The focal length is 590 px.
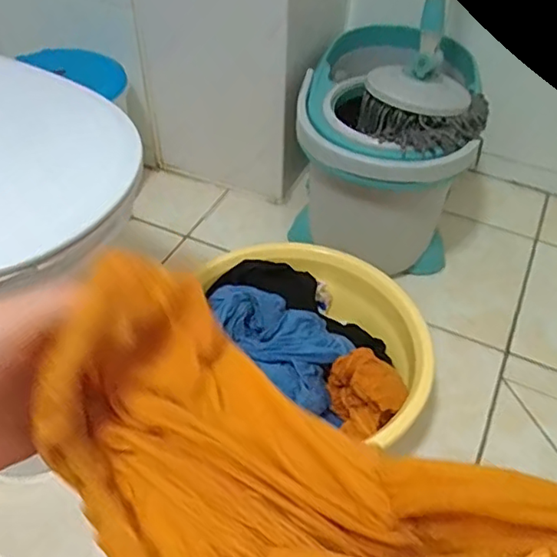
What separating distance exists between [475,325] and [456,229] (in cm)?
23.7

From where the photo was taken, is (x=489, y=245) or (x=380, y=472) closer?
(x=380, y=472)

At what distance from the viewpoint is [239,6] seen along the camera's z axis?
1086 mm

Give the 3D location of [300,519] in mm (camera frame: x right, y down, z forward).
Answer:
(10, 111, 273)

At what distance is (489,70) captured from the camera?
1.334 metres

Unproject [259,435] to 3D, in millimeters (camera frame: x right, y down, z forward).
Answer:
(-9, 75, 282)

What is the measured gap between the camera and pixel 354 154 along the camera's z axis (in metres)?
0.888

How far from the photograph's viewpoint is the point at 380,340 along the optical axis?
0.918 meters

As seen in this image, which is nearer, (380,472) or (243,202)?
(380,472)

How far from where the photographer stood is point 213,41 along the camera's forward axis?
3.702 ft

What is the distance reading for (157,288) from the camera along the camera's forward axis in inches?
10.47

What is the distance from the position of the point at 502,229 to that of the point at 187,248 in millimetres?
634

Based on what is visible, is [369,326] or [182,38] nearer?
[369,326]

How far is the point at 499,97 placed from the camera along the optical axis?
1351 mm

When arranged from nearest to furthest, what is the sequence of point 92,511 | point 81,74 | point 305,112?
point 92,511, point 305,112, point 81,74

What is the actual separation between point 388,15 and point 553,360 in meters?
0.744

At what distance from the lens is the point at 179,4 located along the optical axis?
110.7cm

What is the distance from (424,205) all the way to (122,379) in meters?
0.850

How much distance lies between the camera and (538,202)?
1.278 meters

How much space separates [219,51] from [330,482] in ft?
3.340

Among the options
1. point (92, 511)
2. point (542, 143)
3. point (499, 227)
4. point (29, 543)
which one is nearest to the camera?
point (92, 511)

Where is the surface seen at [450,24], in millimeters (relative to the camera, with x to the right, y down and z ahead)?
(366, -540, 1261)

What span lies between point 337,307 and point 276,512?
69.0 cm
